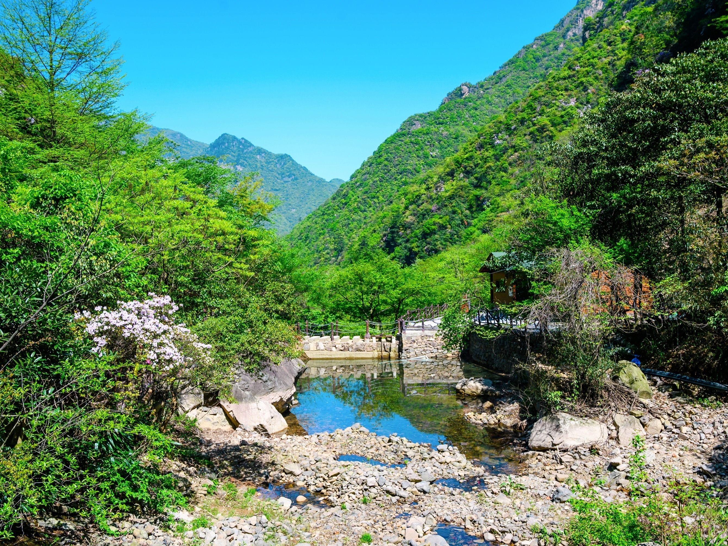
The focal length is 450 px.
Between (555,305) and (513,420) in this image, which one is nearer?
(555,305)

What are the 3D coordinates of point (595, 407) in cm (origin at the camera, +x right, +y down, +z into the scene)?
(580, 338, 1134)

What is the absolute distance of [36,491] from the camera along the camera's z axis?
482 cm

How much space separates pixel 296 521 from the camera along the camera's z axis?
7.84 metres

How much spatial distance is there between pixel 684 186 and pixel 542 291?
543 cm

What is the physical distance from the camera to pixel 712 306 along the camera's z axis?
34.5 ft

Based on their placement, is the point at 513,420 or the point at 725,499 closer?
the point at 725,499

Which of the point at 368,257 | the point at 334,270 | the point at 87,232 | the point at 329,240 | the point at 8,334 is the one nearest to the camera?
the point at 8,334

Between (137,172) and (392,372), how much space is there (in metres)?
15.2

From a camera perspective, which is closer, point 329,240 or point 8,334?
point 8,334

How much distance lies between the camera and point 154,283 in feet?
32.3

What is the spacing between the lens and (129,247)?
8.06m

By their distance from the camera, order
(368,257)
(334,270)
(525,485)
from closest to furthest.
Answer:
(525,485) → (368,257) → (334,270)

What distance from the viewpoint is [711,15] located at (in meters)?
26.3

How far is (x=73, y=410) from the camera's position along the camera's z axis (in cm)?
552

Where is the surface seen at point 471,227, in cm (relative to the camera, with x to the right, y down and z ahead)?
(1252, -535, 5259)

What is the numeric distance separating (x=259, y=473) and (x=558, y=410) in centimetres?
755

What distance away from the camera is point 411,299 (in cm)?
3204

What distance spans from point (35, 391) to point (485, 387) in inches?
584

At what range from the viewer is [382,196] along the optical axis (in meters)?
77.8

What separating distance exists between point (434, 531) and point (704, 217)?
11137mm

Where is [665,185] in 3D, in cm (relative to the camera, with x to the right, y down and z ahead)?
(930, -272, 1401)

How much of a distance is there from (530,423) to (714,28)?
2633cm
